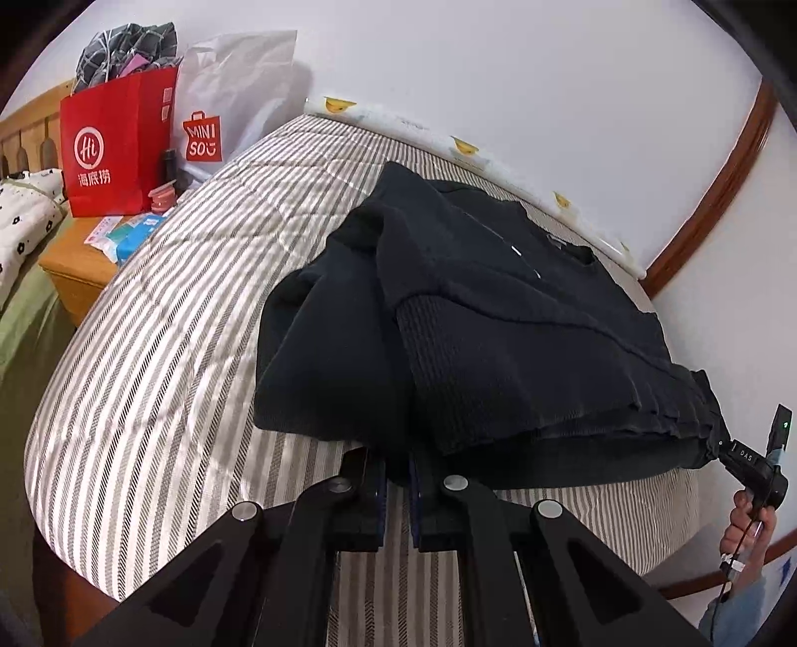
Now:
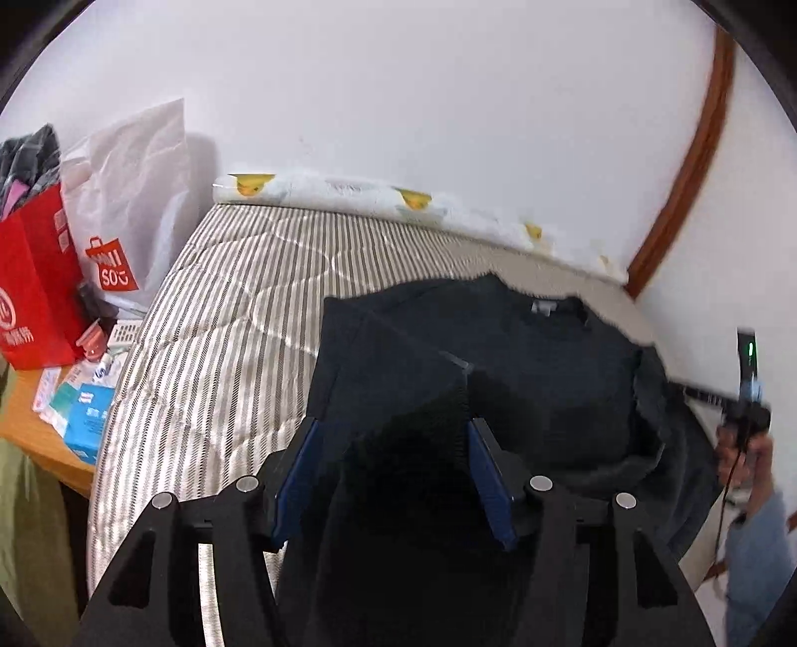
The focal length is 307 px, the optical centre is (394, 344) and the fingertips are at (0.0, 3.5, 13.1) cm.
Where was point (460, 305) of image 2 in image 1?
[484, 204]
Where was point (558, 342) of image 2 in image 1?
[563, 264]
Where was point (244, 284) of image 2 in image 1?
[324, 153]
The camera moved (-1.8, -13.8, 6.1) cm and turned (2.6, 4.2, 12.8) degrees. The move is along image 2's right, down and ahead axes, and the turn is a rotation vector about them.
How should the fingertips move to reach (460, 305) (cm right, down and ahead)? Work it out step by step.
Match in image 1: (484, 204)
Lens distortion: too large to triangulate
Depth by eye: about 29.9 cm
Right of the camera = (x - centre x) * depth / focal length = (460 - 394) * 29.9 / 307 = 6.4 cm
Down from the camera = (y - centre y) * depth / focal length = (305 - 344) * 29.9 / 307 = -3.8 cm
From the fingertips = (right, down, depth) - fingertips = (6.4, -3.8, 29.9) - (0.0, 3.5, 13.1) = (6.4, -7.3, 16.8) cm
Between the fingers? no
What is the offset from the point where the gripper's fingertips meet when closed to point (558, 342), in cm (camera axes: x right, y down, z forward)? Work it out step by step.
Match in image 1: (563, 264)
Lens distortion: too large to triangulate
Depth by eye: about 31.3 cm
Right of the camera: about 18.7 cm
Down from the camera: about -0.3 cm
From the fingertips = (right, down, depth) - fingertips = (18.7, -0.3, 31.3) - (0.0, 3.5, 13.1) = (18.7, -3.8, 18.2) cm
Between the fingers? no
